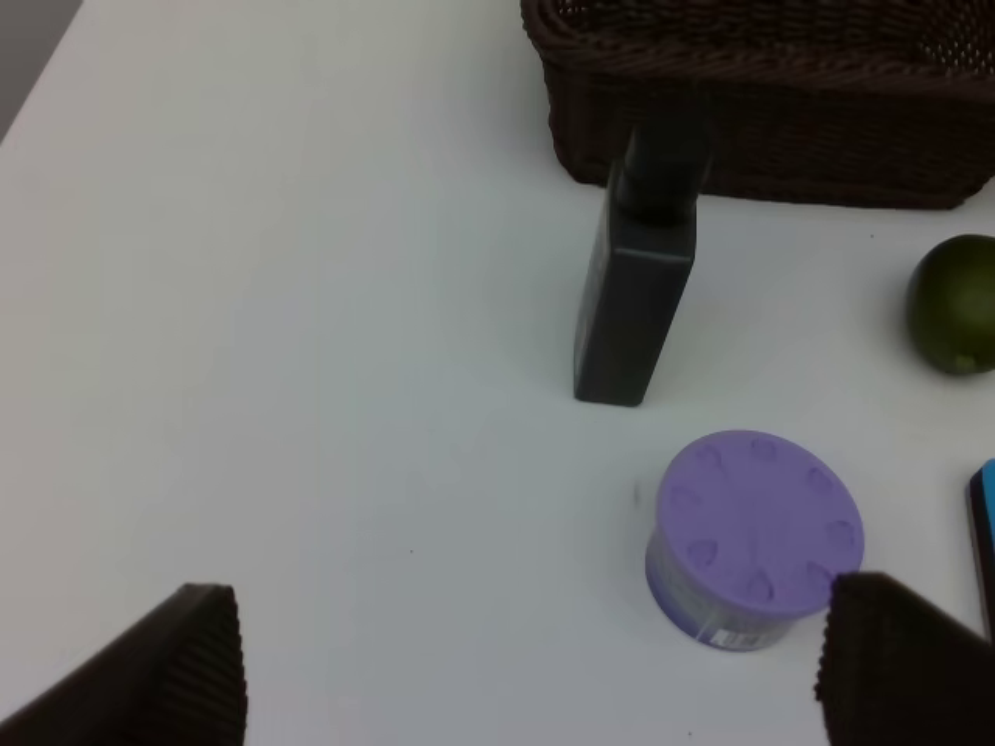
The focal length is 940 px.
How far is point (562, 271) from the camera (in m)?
0.493
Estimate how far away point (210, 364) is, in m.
0.439
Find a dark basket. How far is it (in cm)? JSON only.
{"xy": [747, 142], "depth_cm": 48.4}
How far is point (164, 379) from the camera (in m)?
0.432
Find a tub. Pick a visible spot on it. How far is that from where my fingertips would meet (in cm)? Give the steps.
Where the fingertips would meet: at (532, 607), depth ≈ 12.4 cm
Tub: at (759, 535), depth ≈ 34.7 cm
Ahead = object depth - fingertip depth = 34.7 - 12.4 = 22.3 cm
Right of the fingertips ≈ 8.9 cm
Down from the fingertips ≈ 2.8 cm
Distance = √(ahead² + right² + down²) = √(22.3² + 8.9² + 2.8²) = 24.2 cm
